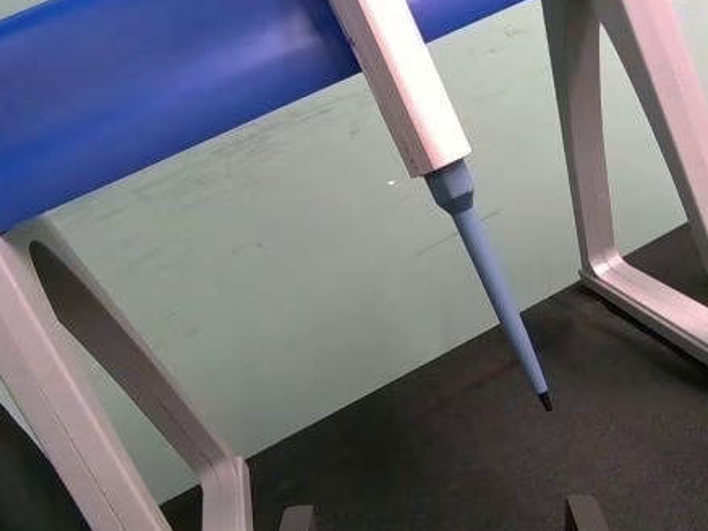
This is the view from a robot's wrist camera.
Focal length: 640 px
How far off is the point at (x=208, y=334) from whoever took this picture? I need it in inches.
27.2
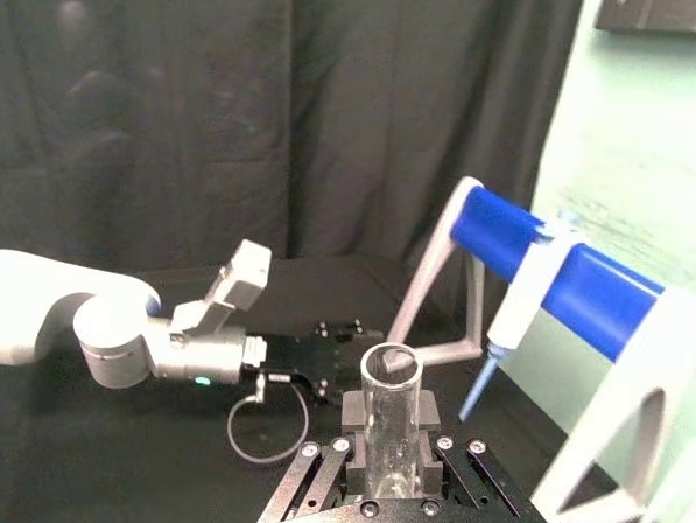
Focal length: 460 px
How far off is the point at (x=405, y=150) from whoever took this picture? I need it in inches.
34.0
